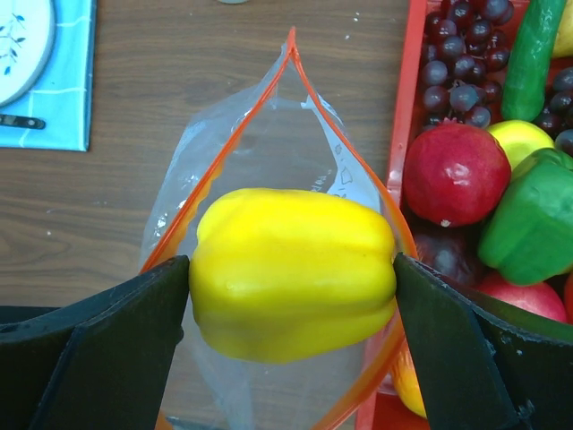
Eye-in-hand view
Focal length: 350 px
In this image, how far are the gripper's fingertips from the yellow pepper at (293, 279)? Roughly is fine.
0.03 m

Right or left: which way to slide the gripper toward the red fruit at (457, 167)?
Right

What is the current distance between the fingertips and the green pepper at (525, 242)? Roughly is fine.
0.17 m

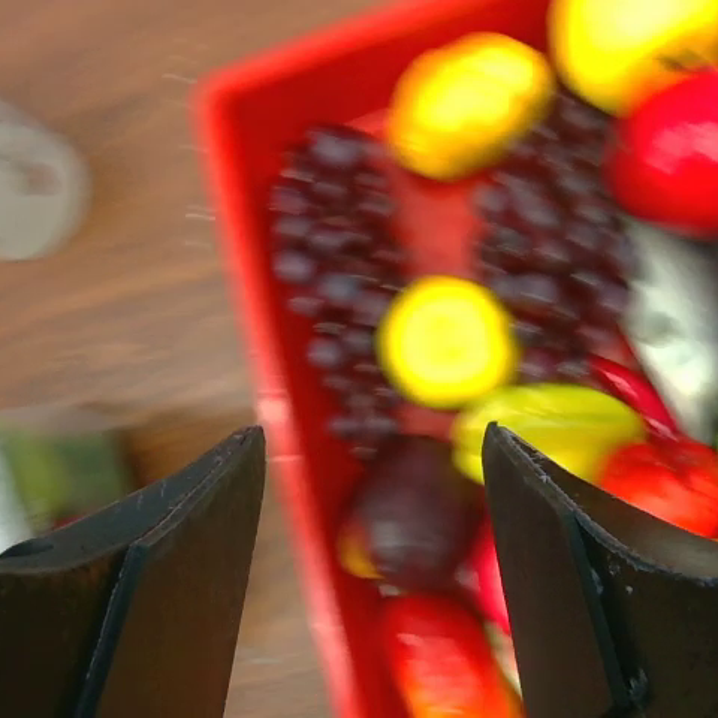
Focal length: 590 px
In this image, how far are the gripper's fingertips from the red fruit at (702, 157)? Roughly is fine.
0.21 m

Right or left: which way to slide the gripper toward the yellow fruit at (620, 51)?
Right

